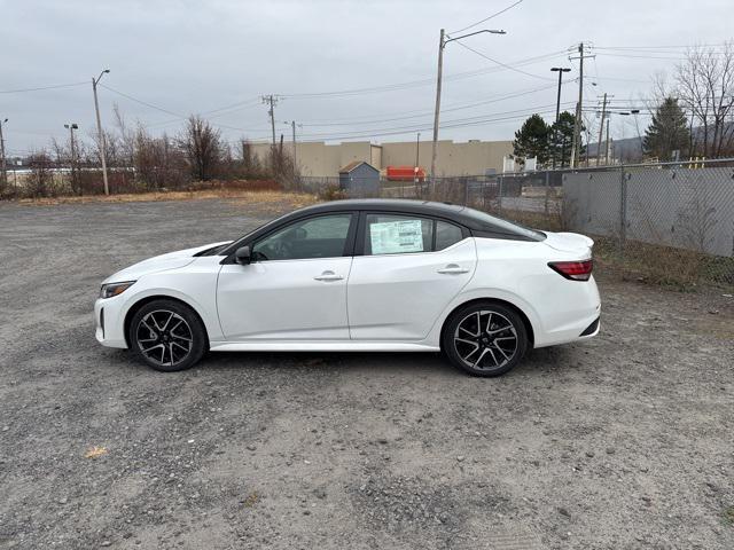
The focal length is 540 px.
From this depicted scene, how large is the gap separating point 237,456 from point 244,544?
0.83 m

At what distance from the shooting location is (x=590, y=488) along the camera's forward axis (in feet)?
9.73

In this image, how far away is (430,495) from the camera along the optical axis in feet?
9.63

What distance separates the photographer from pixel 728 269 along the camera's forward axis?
7.59m

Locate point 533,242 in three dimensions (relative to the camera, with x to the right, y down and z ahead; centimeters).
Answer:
(140, -27, 453)

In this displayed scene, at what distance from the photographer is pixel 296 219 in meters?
4.67

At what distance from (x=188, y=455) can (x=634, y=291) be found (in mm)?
6430

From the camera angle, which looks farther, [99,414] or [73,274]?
[73,274]

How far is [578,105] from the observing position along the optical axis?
42.2 meters

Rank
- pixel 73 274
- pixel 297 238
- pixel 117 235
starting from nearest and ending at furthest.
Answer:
1. pixel 297 238
2. pixel 73 274
3. pixel 117 235

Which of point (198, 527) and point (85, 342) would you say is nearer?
point (198, 527)

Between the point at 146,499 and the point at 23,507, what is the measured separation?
631 millimetres

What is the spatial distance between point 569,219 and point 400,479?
9935 millimetres

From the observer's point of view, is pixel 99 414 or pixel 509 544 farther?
pixel 99 414

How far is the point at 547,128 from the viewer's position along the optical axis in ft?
244

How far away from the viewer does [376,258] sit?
4.48 m

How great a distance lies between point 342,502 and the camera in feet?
9.47

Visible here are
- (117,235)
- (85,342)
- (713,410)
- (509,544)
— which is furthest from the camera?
(117,235)

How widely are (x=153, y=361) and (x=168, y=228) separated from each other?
47.3ft

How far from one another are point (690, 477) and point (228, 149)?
57.5 meters

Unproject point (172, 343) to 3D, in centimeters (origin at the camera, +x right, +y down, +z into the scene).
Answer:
(-170, 60, 471)

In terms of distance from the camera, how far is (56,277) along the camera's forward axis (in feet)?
31.3

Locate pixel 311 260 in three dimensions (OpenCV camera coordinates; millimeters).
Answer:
(-468, -121, 4539)
